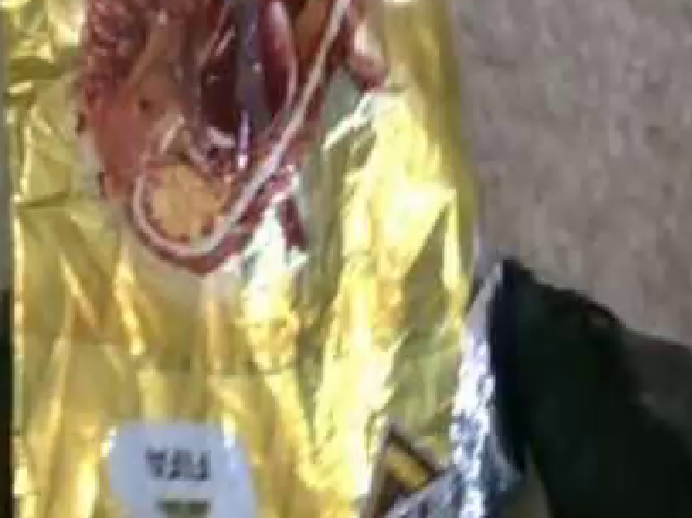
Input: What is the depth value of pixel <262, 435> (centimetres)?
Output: roughly 10.6 cm
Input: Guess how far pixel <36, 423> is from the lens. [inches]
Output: roughly 3.8 in
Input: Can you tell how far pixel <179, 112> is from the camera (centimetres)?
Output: roughly 11.1 cm
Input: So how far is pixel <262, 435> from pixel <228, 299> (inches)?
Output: roughly 0.6 in
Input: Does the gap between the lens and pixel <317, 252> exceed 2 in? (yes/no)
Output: yes
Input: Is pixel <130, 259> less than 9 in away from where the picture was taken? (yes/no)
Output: yes
